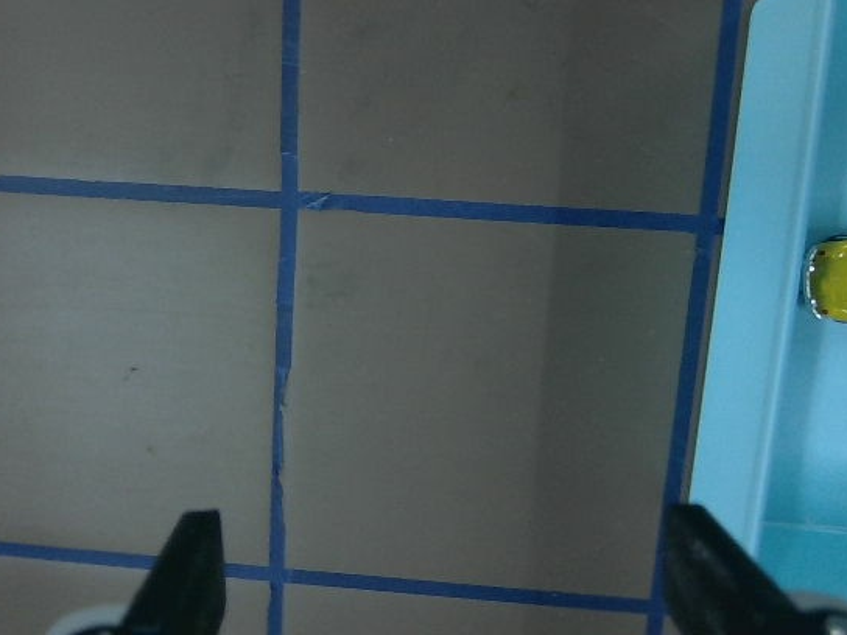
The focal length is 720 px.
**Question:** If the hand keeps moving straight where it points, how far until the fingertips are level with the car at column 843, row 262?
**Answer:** 22.3 centimeters

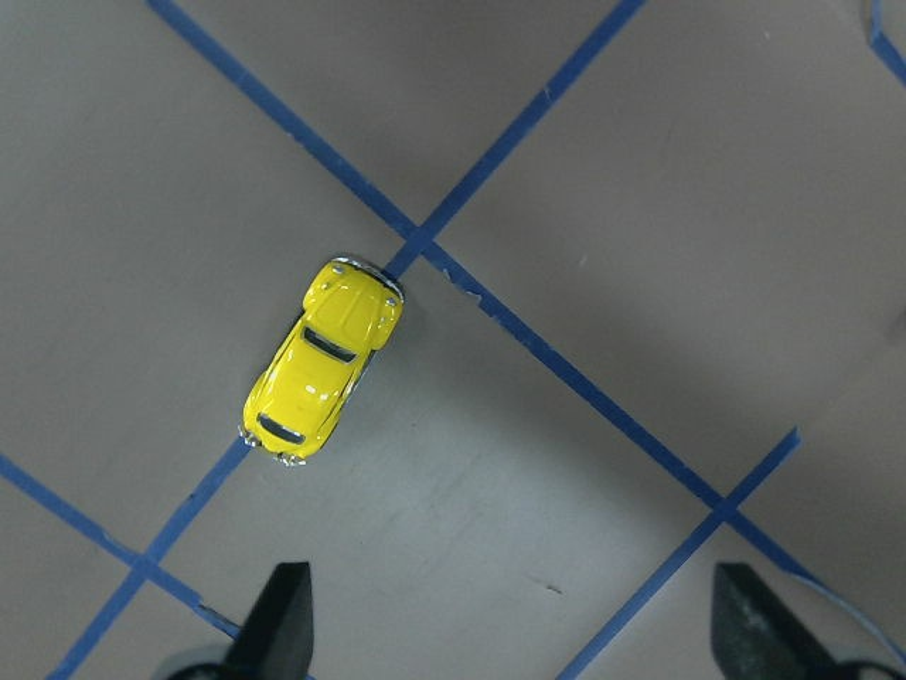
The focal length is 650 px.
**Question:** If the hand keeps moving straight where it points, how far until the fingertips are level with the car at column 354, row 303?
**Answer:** 15.9 centimeters

